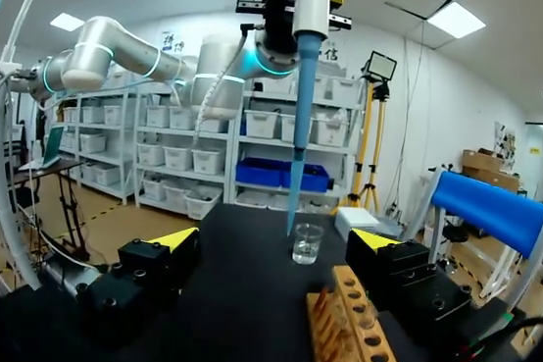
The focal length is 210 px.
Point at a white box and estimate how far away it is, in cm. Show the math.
Position in the image: (259, 121)
Endpoints: (246, 123), (274, 125)
Size in the image = √((274 − 246)² + (125 − 123)²) = 28 px
Actual size ≈ 25.2 cm
Distance from the camera = focal length × actual size ÷ size in the image = 210 × 25.2 ÷ 28 = 189.0 cm
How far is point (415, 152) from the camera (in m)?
2.338
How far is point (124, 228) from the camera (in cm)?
155.3
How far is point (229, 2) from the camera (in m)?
2.029
